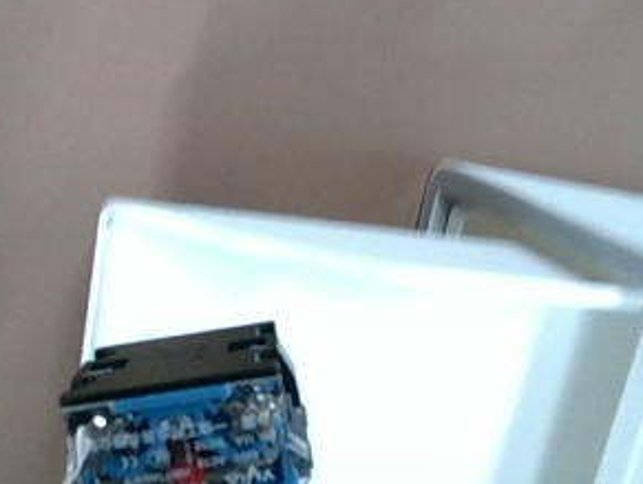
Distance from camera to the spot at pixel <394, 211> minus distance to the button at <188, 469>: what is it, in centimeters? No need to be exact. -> Approx. 25 centimeters
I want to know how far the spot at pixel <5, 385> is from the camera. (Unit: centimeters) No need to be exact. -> Approx. 35 centimeters
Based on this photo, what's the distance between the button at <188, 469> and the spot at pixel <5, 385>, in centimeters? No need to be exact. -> Approx. 25 centimeters
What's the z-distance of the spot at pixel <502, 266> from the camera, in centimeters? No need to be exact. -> Approx. 28 centimeters
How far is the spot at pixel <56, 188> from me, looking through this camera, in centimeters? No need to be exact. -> Approx. 33 centimeters
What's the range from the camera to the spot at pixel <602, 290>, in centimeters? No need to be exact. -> Approx. 26 centimeters
